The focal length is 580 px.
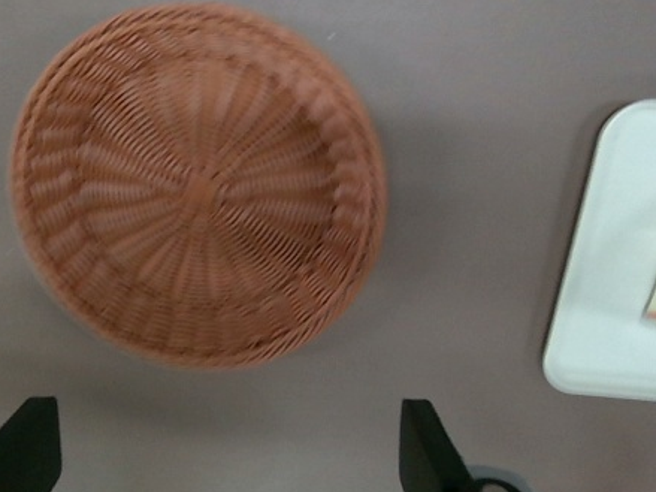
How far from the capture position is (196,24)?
0.392 m

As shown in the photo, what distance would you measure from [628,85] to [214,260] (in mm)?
366

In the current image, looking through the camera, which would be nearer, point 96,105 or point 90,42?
point 90,42

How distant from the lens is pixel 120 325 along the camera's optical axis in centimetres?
48.8

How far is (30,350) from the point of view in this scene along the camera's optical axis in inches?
21.51

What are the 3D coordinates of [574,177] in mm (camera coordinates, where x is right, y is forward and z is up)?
(204, 499, 58)

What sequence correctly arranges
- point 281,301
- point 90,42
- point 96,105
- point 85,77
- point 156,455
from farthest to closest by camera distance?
1. point 156,455
2. point 281,301
3. point 96,105
4. point 85,77
5. point 90,42

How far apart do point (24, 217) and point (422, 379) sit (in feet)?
1.257

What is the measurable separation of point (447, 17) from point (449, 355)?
299mm

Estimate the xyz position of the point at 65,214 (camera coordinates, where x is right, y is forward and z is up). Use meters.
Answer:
(-0.222, 0.470, 0.026)

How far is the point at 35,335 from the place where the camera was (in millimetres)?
541

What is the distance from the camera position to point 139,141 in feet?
1.529

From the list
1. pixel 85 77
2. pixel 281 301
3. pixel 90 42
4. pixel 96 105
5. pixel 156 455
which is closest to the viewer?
pixel 90 42

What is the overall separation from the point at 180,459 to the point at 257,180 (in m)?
0.313

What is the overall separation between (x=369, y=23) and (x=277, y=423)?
1.260ft

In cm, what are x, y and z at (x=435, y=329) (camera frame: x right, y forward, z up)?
(9.8, 54.7, -7.6)

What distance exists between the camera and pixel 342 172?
461 mm

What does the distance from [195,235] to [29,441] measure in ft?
1.237

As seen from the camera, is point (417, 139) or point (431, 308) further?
point (431, 308)

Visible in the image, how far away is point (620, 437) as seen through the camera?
1.948ft

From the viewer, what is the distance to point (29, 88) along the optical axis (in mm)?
459

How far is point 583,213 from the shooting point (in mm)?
507
